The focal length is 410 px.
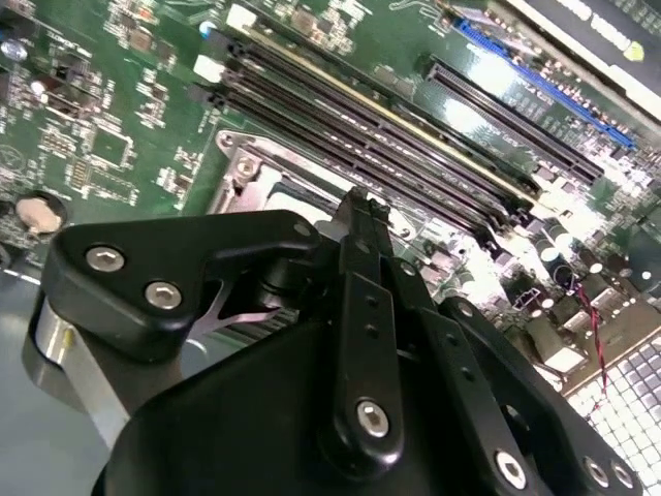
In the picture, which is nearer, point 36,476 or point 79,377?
point 79,377

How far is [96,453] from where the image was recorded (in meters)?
0.30

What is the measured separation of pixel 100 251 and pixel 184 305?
0.02 metres

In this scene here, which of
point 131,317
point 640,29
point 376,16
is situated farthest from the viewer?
point 376,16

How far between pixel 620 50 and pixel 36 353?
0.460 ft

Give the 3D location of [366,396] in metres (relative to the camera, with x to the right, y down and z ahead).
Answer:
(0.006, 0.024, 0.066)

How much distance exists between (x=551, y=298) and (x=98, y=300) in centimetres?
21.1

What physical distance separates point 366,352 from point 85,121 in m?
0.17

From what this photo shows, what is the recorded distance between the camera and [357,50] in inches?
6.21

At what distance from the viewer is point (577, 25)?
0.09m

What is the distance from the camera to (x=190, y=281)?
0.08 meters

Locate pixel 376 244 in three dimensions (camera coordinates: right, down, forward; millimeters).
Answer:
(15, 0, 128)

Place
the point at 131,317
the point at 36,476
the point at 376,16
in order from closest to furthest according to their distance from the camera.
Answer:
the point at 131,317, the point at 376,16, the point at 36,476

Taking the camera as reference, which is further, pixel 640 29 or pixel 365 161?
pixel 365 161

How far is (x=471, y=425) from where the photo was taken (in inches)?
2.70

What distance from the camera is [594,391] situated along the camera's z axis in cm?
20.3

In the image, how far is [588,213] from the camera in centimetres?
19.4

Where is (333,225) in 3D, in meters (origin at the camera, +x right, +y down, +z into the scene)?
(0.001, -0.007, 0.133)

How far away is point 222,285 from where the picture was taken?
95mm

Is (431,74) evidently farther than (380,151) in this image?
No

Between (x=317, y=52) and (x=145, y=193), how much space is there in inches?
4.09

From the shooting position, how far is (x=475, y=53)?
15.7cm

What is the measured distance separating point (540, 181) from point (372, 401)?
15.9cm
